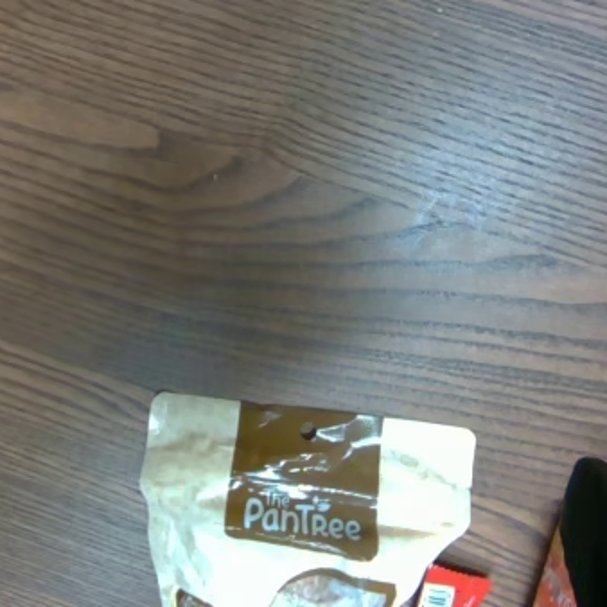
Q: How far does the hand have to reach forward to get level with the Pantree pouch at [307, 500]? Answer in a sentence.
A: That'd be 129 mm.
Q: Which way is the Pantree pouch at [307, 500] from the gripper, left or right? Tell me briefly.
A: Right, no doubt.
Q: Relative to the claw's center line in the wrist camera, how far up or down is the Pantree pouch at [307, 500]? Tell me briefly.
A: 137 mm down.
